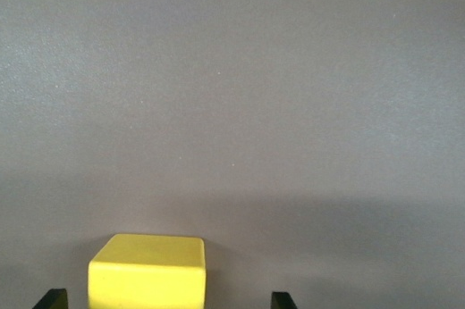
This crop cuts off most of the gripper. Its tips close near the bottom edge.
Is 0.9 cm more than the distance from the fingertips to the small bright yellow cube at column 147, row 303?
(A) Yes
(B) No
B
